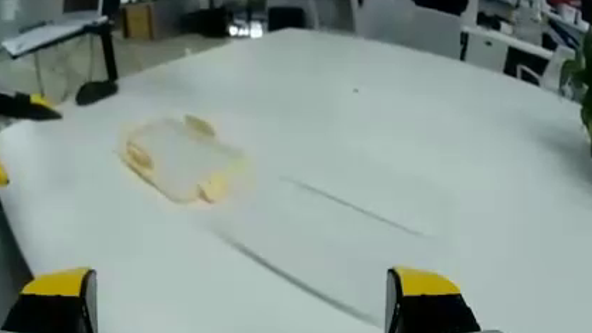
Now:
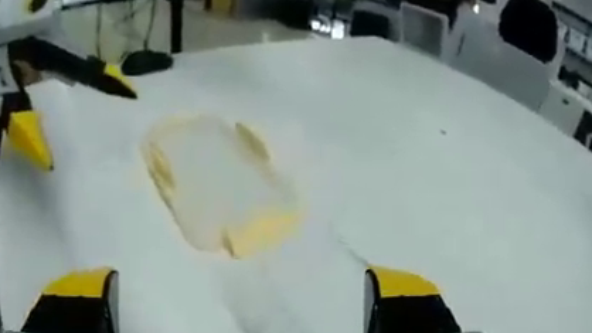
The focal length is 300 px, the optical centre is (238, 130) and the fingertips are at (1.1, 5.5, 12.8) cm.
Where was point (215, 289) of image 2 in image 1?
[201, 225]
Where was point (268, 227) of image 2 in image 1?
[229, 179]
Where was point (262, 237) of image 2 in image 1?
[227, 186]
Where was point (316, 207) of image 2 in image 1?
[261, 159]
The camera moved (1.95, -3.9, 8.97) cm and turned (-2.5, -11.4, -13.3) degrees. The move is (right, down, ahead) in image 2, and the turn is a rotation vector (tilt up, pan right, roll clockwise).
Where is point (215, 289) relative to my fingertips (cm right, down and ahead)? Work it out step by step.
Match in image 1: (201, 225)
Lens distortion: too large to triangulate
Estimated depth: about 18.9 cm
Right of the camera: about -1.6 cm
Down from the camera: about 11.2 cm
Offset = (right, down, depth) - fingertips = (-1.6, 11.2, 18.9) - (1.1, 5.5, 12.8) = (-2.7, 5.7, 6.1) cm
Is that point where the fingertips would close? no
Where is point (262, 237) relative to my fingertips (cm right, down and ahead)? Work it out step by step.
Match in image 1: (227, 186)
Lens distortion: too large to triangulate
Estimated depth: about 23.4 cm
Right of the camera: about 1.9 cm
Down from the camera: about 8.8 cm
Offset = (right, down, depth) - fingertips = (1.9, 8.8, 23.4) - (1.1, 5.5, 12.8) = (0.8, 3.3, 10.6) cm
Is that point where the fingertips would close? no
